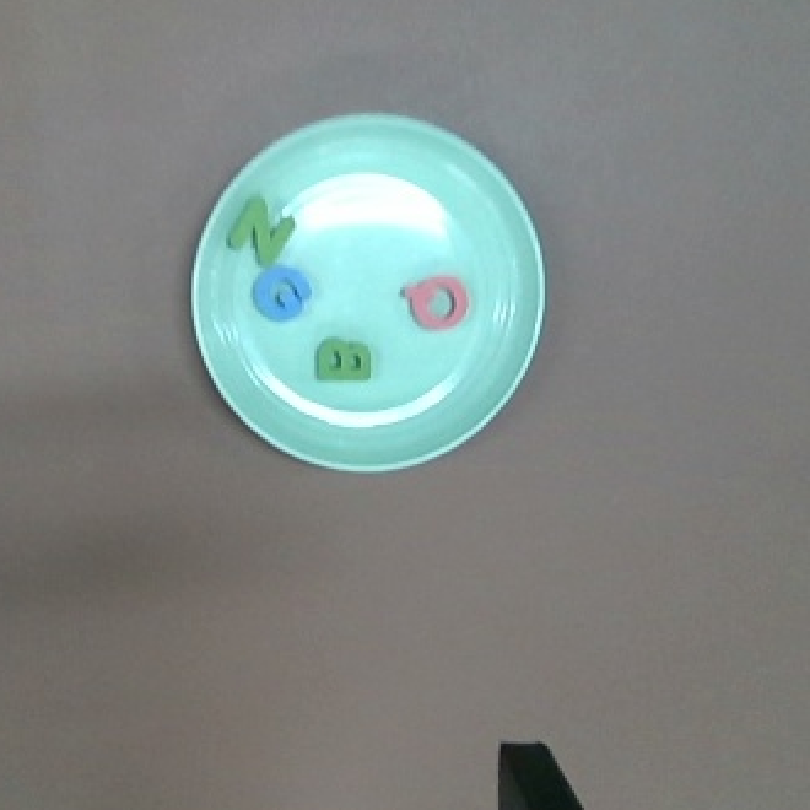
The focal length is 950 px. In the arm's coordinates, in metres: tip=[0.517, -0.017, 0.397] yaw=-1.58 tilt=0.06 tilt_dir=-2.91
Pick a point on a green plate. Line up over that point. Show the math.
Green plate: pixel (371, 433)
Going straight down, the gripper lands at: (250, 407)
Error right in the image ≈ 0.070 m
Error up in the image ≈ -0.017 m
Image right, in the arm's axes = (cos(yaw), sin(yaw)) = (cos(-1.58), sin(-1.58)) = (-0.009, -1.000)
Image up, in the arm's axes = (-sin(yaw), cos(yaw)) = (1.000, -0.009)
Move = error right × image right + error up × image up = 0.070 × (-0.009, -1.000) + (-0.017) × (1.000, -0.009) = (-0.018, -0.070) m
Target = tip + move = (0.517, -0.017) + (-0.018, -0.070) = (0.499, -0.087) m
Distance to move = √((-0.018)² + (-0.070)²) = 0.072 m
Lined up before moving (within 0.02 m)? 0.072 ≥ 0.02, so no
